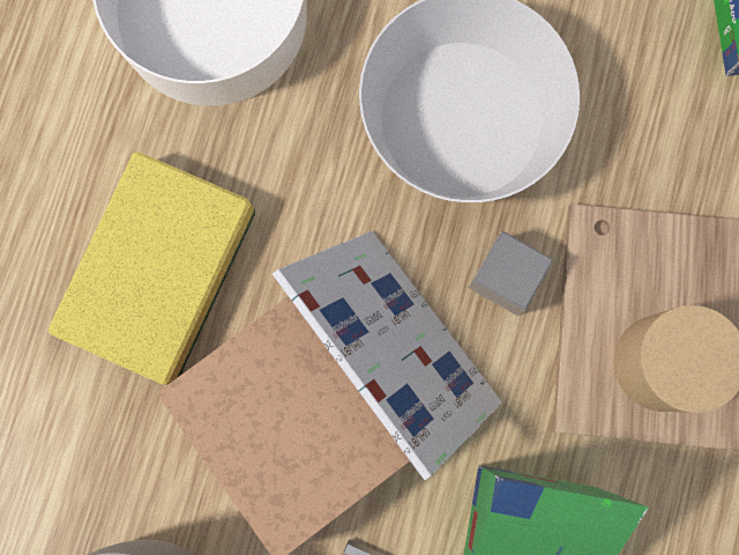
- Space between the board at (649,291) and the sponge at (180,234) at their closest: 7 inches
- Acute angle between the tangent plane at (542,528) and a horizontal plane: 54°
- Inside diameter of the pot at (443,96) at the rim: 4 inches
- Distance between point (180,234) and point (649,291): 10 inches
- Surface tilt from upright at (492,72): 90°
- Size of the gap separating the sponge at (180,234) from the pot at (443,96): 3 inches
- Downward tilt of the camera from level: 82°
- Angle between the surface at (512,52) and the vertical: 17°
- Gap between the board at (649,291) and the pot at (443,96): 1 inch
